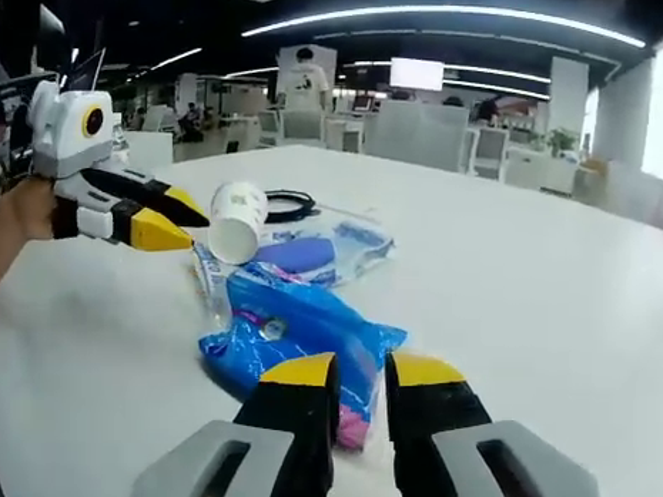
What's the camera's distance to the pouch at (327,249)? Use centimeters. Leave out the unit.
34.9
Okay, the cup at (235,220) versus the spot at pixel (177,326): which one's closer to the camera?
spot at pixel (177,326)
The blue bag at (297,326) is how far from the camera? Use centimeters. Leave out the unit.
19.0
